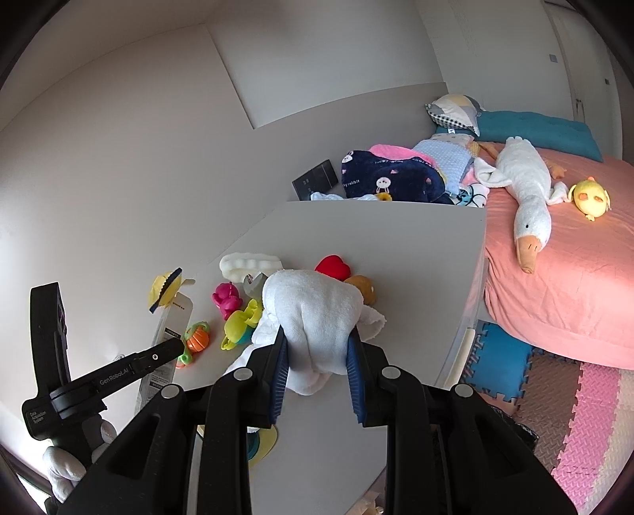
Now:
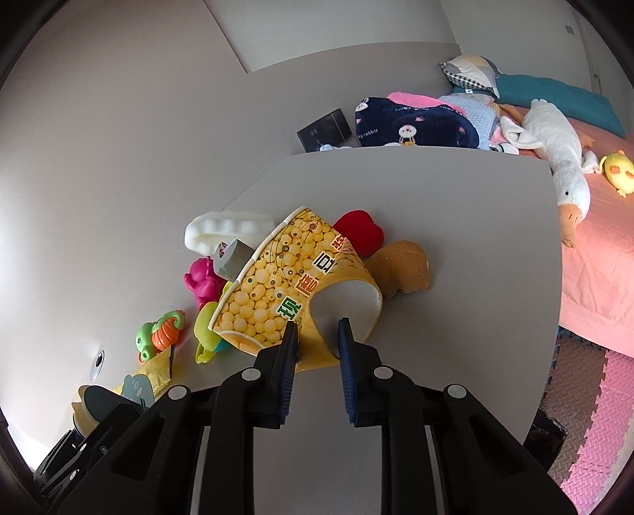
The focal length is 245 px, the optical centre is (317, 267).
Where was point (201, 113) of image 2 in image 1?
[216, 163]
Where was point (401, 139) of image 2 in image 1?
[378, 189]
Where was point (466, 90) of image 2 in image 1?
[449, 130]
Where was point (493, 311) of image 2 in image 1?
[413, 316]
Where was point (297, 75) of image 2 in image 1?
[294, 130]
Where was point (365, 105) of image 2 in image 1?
[350, 158]
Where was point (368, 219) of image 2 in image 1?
[340, 261]
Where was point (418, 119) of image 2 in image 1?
[393, 172]
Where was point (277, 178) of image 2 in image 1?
[276, 223]
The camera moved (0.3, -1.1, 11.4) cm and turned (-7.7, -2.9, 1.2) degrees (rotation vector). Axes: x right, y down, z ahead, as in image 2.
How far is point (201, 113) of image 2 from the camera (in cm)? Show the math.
Same point in image 1: (216, 163)
Lens distortion: too large to triangulate
Estimated depth ≈ 34.2 cm
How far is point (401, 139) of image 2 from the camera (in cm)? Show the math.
Same point in image 1: (378, 189)
Lens distortion: too large to triangulate
Estimated depth ≈ 46.1 cm
